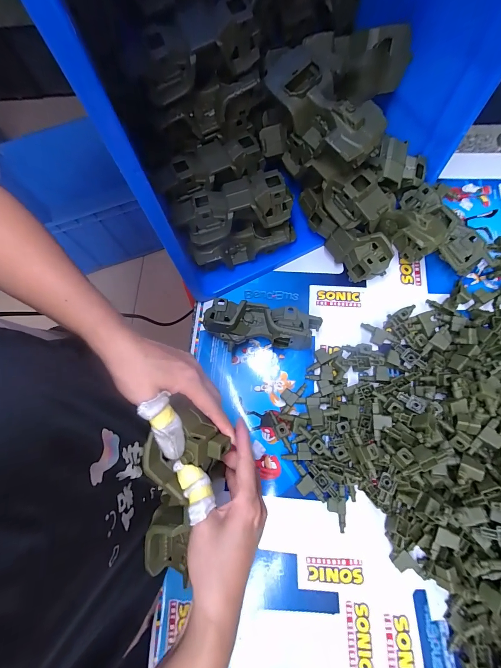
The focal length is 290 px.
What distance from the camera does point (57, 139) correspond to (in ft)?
4.281

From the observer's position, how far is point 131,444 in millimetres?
260

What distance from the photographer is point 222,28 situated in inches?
14.40

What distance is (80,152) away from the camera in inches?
53.25

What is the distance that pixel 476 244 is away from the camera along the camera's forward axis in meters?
0.460

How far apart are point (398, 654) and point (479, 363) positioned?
1.307 ft

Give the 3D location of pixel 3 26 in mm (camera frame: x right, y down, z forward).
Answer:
(-1263, -1568, 1505)

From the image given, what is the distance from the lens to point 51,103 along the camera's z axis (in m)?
1.827

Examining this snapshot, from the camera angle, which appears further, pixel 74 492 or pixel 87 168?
pixel 87 168

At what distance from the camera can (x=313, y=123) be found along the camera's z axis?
0.406 meters

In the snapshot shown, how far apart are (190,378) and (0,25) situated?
237.4 centimetres

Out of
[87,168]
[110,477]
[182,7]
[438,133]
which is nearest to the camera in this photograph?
[110,477]

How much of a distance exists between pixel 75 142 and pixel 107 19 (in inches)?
48.52

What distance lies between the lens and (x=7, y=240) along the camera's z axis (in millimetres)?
251

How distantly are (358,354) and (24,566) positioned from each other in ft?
1.472

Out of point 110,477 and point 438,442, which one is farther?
point 438,442

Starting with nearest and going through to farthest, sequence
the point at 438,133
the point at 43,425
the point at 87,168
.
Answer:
the point at 43,425 < the point at 438,133 < the point at 87,168

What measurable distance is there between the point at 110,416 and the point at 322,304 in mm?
394

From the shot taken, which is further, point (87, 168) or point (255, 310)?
point (87, 168)

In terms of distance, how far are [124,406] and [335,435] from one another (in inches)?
12.41

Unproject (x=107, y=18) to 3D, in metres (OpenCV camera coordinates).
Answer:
(-0.172, -0.380, 0.355)

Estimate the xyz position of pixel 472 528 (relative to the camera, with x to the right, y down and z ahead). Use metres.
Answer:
(0.266, 0.232, 0.353)

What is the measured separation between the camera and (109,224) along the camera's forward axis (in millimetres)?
1205
